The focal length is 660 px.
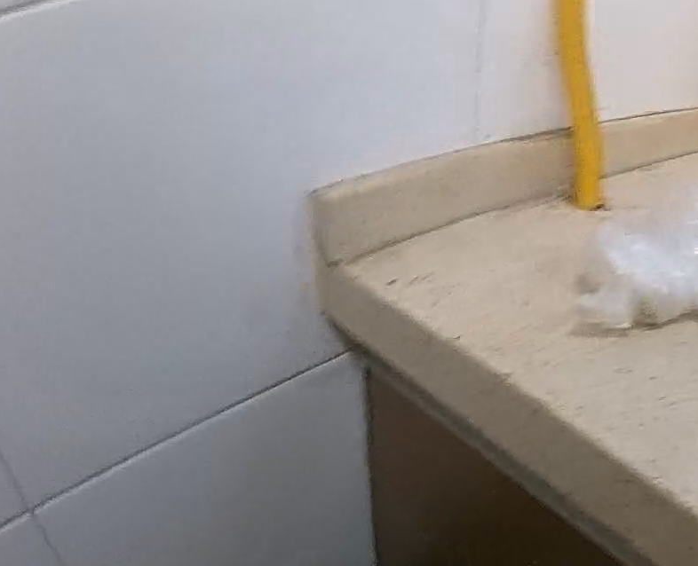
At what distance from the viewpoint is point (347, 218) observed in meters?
0.366

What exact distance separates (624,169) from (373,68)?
0.828ft

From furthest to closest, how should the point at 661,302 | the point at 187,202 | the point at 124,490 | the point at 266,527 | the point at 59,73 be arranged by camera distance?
the point at 266,527 > the point at 124,490 > the point at 187,202 > the point at 661,302 > the point at 59,73

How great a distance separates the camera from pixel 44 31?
0.813 ft

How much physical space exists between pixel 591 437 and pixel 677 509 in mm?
45

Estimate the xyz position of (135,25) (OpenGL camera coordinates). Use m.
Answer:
(-0.097, 0.117, -0.271)

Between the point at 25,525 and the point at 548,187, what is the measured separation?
391 mm

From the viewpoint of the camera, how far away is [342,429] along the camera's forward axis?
0.446 meters

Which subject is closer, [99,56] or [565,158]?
[99,56]

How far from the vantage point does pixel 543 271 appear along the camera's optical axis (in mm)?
354

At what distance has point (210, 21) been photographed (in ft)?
0.953

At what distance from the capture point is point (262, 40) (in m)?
0.310

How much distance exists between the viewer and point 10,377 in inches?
11.60

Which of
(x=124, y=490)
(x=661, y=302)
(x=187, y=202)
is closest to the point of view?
(x=661, y=302)

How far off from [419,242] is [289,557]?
252 millimetres

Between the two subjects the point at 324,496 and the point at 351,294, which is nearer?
the point at 351,294

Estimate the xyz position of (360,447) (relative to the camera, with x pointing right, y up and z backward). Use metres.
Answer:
(0.008, -0.115, -0.461)

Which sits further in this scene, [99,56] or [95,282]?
[95,282]

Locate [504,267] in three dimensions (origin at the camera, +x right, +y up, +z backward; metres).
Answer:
(0.085, 0.010, -0.360)

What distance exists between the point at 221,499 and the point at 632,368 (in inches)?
10.37

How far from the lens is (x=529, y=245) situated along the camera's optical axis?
38.2 centimetres

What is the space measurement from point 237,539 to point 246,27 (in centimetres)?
32.0

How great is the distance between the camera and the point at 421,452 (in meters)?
0.404
